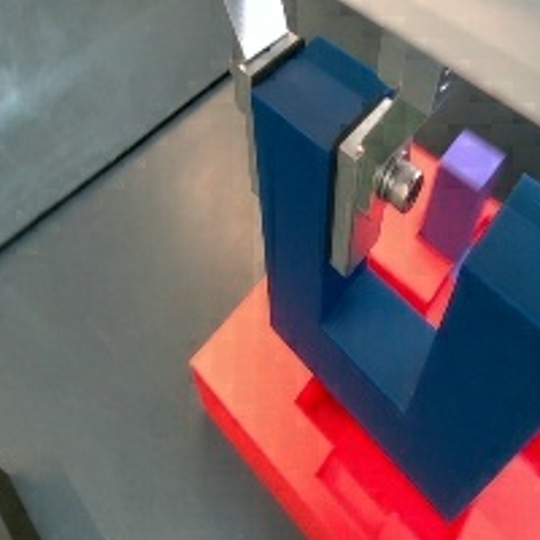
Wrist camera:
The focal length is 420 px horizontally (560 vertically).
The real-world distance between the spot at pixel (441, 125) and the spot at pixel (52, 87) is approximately 37.8 centimeters.
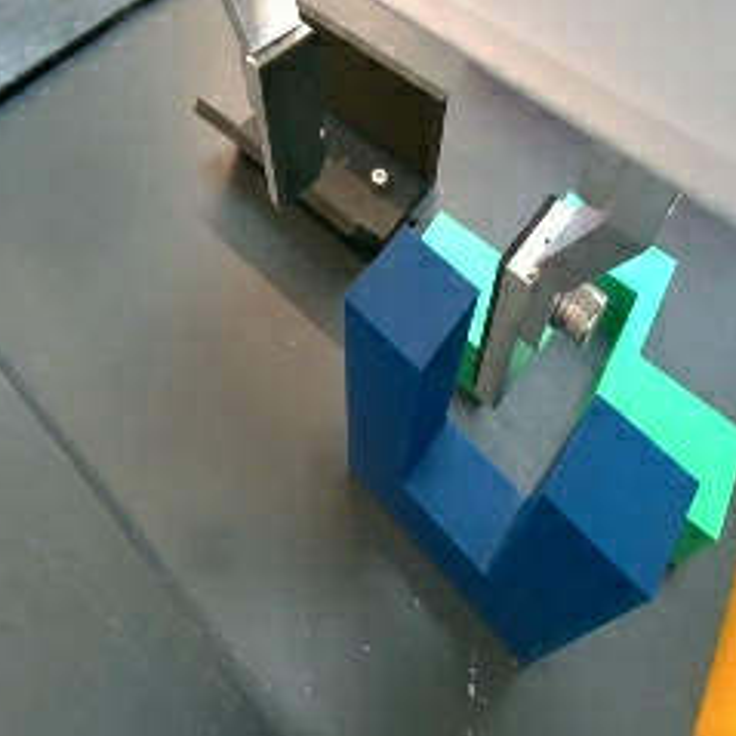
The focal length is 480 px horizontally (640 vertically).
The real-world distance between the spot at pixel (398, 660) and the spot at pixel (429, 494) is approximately 5.5 centimeters.
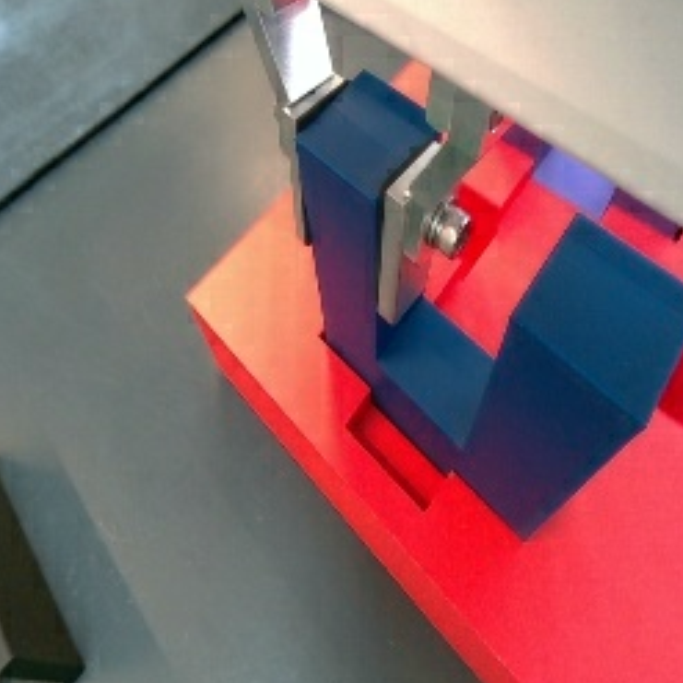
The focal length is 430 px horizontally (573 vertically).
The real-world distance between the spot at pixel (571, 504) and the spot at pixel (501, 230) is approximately 11.1 centimeters.
